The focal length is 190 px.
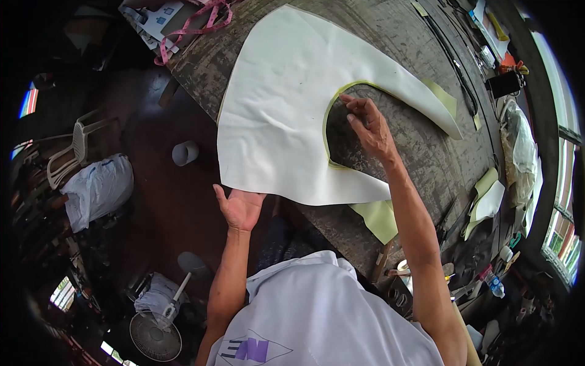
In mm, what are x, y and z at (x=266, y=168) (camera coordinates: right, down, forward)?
(-59, -32, 415)

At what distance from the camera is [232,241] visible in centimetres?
39.8

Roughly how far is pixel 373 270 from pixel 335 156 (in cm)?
39.0

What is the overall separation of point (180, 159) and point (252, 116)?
943mm

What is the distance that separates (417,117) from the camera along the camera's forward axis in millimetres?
370

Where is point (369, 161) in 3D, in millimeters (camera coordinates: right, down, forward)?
(183, -52, 419)

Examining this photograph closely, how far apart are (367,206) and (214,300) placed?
1.366 feet

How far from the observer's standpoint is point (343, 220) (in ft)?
1.552

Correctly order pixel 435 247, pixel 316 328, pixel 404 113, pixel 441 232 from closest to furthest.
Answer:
1. pixel 316 328
2. pixel 435 247
3. pixel 404 113
4. pixel 441 232

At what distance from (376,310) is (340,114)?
395 mm

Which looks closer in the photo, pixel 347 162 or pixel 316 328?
pixel 316 328

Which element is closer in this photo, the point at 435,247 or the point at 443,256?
the point at 435,247

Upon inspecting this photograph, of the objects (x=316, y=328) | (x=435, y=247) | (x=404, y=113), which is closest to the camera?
(x=316, y=328)

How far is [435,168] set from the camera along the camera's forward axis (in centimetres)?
41.0

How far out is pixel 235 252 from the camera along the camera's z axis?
1.281 ft

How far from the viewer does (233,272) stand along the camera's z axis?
36.8 centimetres

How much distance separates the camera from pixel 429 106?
325mm

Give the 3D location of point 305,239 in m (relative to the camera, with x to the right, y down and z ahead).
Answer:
(0.043, 0.193, 0.621)

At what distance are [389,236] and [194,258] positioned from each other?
6.785 ft

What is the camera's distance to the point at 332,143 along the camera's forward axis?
16.05 inches

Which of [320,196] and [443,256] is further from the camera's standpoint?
[443,256]

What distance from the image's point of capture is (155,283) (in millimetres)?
1477

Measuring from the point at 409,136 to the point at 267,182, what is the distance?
1.190ft
